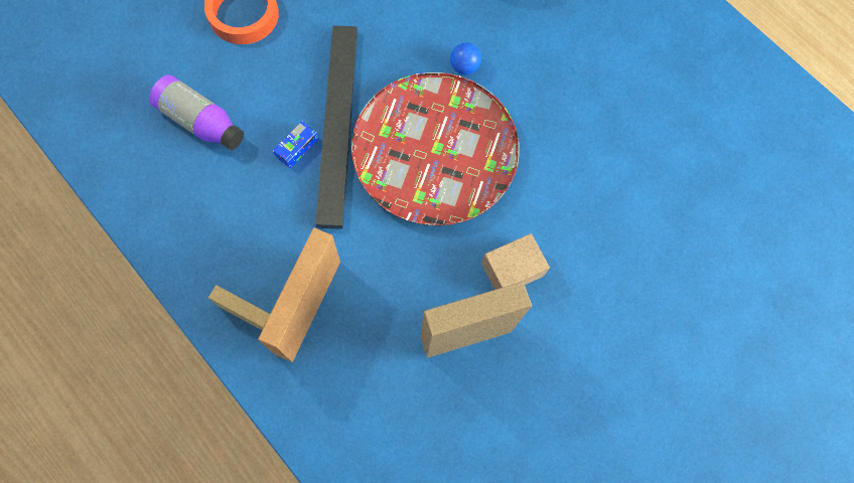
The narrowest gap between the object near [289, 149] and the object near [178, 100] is 4.5 centimetres.
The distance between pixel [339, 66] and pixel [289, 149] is 14.1 centimetres.
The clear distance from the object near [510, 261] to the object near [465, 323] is 2.0 centimetres.
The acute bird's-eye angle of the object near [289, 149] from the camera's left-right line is 51 deg.
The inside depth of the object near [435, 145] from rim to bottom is 1.6 centimetres.
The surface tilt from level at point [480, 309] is 0 deg.
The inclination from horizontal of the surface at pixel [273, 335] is 0 deg.
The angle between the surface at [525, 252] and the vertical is 90 deg.
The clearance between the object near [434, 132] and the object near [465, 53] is 0.6 centimetres.
